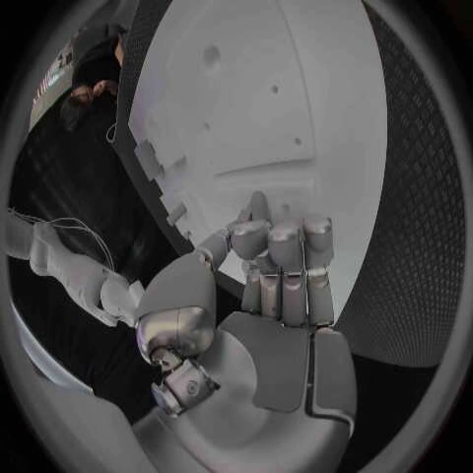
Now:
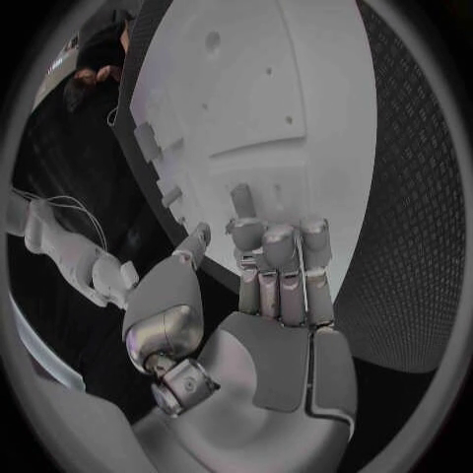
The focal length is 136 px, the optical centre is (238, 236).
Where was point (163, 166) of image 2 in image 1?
[166, 183]
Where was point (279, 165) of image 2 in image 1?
[288, 185]
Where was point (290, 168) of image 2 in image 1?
[299, 189]
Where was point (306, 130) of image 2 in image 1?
[316, 150]
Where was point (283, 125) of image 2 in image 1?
[291, 146]
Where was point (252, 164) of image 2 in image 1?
[260, 183]
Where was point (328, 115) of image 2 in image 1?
[338, 134]
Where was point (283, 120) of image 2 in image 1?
[291, 142]
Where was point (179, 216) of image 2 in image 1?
[185, 231]
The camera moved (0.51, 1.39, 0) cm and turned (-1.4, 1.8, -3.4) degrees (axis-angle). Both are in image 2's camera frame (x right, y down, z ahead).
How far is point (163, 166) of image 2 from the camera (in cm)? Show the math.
In image 1: (166, 183)
Lens distortion: too large to triangulate
Depth by eye ≈ 23.8 cm
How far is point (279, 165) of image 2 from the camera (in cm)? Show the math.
In image 1: (288, 185)
Lens distortion: too large to triangulate
Depth by eye ≈ 10.3 cm
